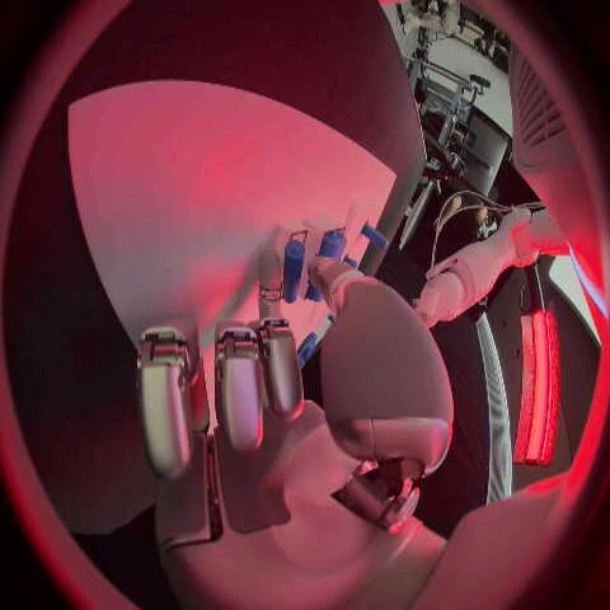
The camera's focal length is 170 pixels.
Query: Need the farther of point (356,233) and point (206,186) from the camera.
Result: Point (356,233), by depth.
Query: What's the camera depth reading for point (250,140)?
Result: The camera is 2.8 in from point (250,140).
Query: How far does point (203,317) lie from the point of view of this shot?
Result: Depth: 4.4 in.
Query: camera to point (301,121) distance pls
Result: 3.3 in or so.
Query: how far point (203,317) from point (250,140)
Result: ~3.8 in
Query: Is point (210,195) in excess of 5 in from the lens? (Y/N)
Result: N
Query: How much distance separates the camera from point (345,201)?
Result: 6.9 in, roughly.
